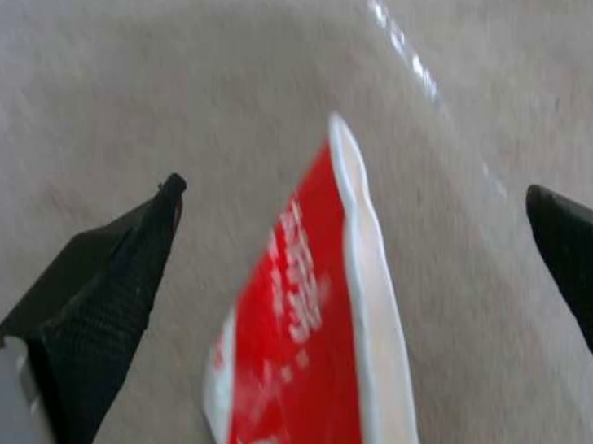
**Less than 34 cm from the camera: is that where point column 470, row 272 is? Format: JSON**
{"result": true}

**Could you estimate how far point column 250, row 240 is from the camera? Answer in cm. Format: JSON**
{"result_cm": 23.2}

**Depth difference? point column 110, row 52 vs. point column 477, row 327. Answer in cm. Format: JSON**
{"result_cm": 5.1}

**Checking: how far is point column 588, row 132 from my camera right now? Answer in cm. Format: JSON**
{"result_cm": 28.8}

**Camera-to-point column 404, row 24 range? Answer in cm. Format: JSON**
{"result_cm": 33.0}

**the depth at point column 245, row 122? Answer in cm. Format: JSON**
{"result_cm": 27.4}

